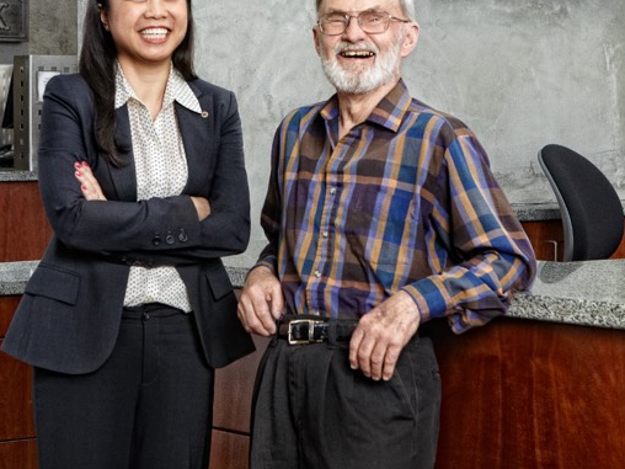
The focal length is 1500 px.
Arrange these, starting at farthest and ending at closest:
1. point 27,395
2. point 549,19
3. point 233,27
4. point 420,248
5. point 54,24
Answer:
point 54,24
point 549,19
point 233,27
point 27,395
point 420,248

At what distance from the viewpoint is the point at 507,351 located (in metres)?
2.46

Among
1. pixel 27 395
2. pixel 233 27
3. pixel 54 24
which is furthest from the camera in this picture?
pixel 54 24

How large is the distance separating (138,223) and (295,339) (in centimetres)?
36

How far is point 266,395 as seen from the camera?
2327 millimetres

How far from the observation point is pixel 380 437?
7.33 ft

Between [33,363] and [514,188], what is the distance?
340 cm

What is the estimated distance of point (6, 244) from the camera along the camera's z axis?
586 cm

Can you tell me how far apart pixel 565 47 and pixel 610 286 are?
3.39 meters

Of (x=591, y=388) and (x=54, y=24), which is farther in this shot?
(x=54, y=24)

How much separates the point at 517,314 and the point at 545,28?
11.4 ft

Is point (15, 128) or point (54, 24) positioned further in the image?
point (54, 24)

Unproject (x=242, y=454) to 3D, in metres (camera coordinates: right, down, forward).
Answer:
(-0.14, 0.43, 2.95)

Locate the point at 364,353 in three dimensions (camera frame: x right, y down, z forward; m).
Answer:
(0.08, 0.17, 2.17)

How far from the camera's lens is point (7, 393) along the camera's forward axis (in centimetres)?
388

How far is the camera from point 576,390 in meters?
2.35

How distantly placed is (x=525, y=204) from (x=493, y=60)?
545 millimetres

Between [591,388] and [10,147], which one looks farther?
[10,147]

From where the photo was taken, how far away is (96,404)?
253 cm

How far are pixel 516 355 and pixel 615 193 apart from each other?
121 inches

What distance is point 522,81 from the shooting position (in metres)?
5.65

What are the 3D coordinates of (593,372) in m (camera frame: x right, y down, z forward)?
(0.43, 0.21, 2.32)

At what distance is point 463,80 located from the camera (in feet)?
17.9
